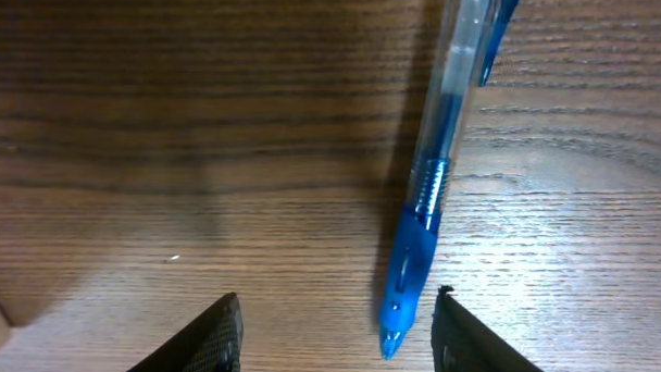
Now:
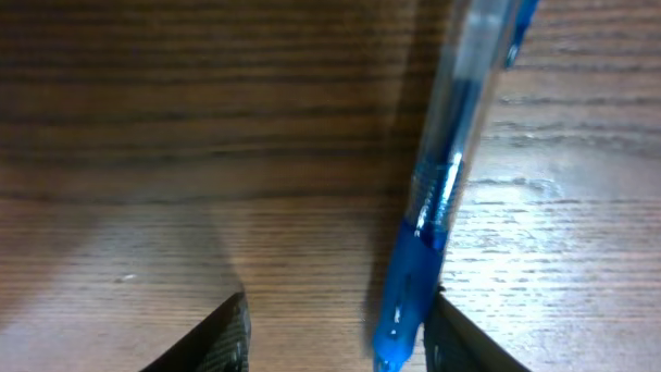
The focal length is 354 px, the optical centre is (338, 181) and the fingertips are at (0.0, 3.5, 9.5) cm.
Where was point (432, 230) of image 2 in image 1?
[427, 213]
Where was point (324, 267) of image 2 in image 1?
[338, 249]
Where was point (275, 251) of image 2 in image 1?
[298, 235]
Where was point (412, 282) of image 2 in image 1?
[412, 259]
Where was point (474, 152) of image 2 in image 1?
[459, 151]
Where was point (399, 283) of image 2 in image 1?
[401, 261]
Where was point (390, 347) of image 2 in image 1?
[394, 316]
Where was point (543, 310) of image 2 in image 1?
[524, 289]
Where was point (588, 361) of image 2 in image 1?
[567, 338]
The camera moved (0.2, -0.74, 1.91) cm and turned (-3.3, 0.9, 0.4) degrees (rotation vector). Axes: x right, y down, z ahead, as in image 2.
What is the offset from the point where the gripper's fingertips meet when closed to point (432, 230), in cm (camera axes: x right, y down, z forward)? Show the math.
Same point in image 1: (427, 213)
Lens distortion: small
With the camera's turn undone = (427, 213) rotated by (3.3, -0.9, -0.4) degrees = (421, 192)
Shift in y = 192 - 230 = -38 px
Pixels from centre = 192 - 181 = 11 px
Depth = (focal length × move down - pixels from centre × move ahead) / shift = (354 × (-0.74) - 11 × 1.91) / (-38) = (-261.96 - 21.01) / (-38) = -282.97 / (-38) = 7.4 cm
Right of the camera = (x - centre x) × depth / focal length = (432 - 338) × 7.4 / 354 = 2.0 cm
Down from the camera = (y - centre y) × depth / focal length = (230 - 181) × 7.4 / 354 = 1.0 cm
Offset = (right, down, depth) - fingertips = (2.0, 1.0, 7.4) - (0.0, 3.5, 9.5) = (2.0, -2.5, -2.1) cm
Between the fingers? no
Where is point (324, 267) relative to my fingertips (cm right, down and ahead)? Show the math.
Same point in image 1: (338, 249)
Lens distortion: small
With the camera's turn undone = (338, 249) rotated by (3.3, -0.9, -0.4) degrees = (333, 228)
Shift in y = 228 - 267 = -39 px
Pixels from centre = 228 - 181 = 47 px
Depth = (focal length × move down - pixels from centre × move ahead) / shift = (354 × (-0.74) - 47 × 1.91) / (-39) = (-261.96 - 89.77) / (-39) = -351.73 / (-39) = 9.0 cm
Right of the camera = (x - centre x) × depth / focal length = (324 - 338) × 9.0 / 354 = -0.4 cm
Down from the camera = (y - centre y) × depth / focal length = (267 - 181) × 9.0 / 354 = 2.2 cm
Offset = (right, down, depth) - fingertips = (-0.4, 2.2, 9.0) - (0.0, 3.5, 9.5) = (-0.4, -1.3, -0.5) cm
Between the fingers? maybe
